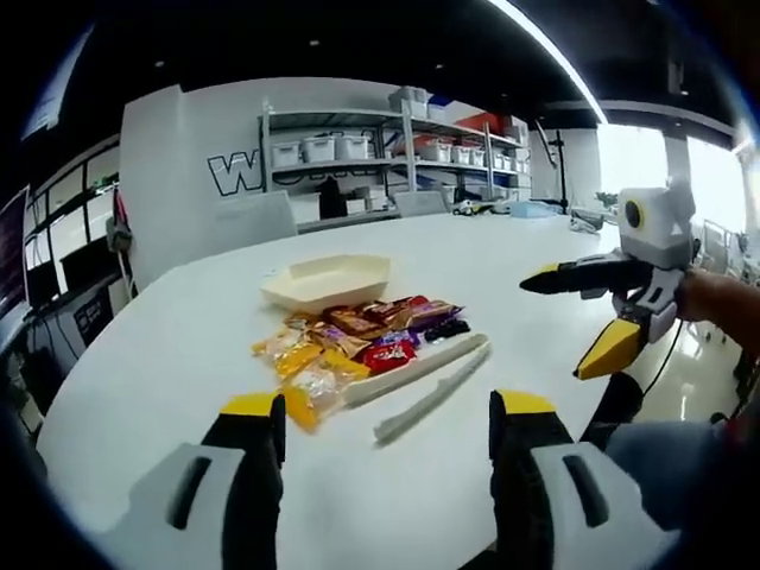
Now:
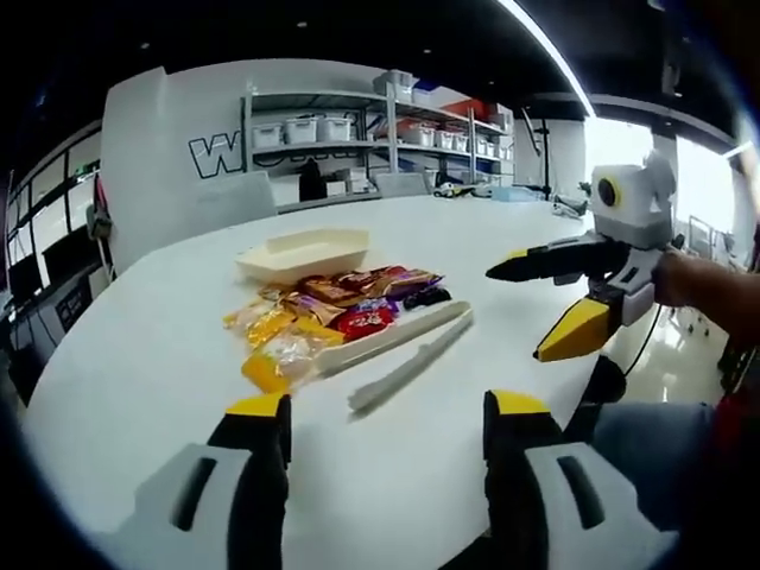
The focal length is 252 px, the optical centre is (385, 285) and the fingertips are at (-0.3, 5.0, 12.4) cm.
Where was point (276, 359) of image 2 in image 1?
[306, 391]
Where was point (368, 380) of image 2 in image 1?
[392, 413]
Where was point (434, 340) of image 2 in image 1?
[452, 374]
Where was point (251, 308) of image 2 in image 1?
[279, 339]
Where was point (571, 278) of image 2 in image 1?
[595, 293]
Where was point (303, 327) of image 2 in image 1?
[330, 360]
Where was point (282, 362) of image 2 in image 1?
[311, 395]
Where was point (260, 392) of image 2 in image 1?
[292, 421]
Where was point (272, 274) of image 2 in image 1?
[298, 304]
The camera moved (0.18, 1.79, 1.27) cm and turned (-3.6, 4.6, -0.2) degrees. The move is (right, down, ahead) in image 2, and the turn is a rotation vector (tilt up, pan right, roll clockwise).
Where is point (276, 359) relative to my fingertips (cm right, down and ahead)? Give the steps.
Same point in image 1: (306, 391)
Lens distortion: too large to triangulate
Estimated depth ~ 15.3 cm
Right of the camera ~ -7.3 cm
Down from the camera ~ 5.0 cm
From the fingertips = (right, down, depth) - fingertips = (-7.3, 5.0, 15.3) - (-0.3, 5.0, 12.4) = (-7.0, 0.0, 2.9) cm
Between the fingers? no
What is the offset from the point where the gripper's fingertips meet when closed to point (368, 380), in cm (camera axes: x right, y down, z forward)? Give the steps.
Same point in image 1: (392, 413)
Lens distortion: too large to triangulate
Estimated depth ~ 15.9 cm
Right of the camera ~ -1.1 cm
Down from the camera ~ 6.3 cm
From the fingertips = (right, down, depth) - fingertips = (-1.1, 6.3, 15.9) - (-0.3, 5.0, 12.4) = (-0.8, 1.3, 3.5) cm
Between the fingers? no
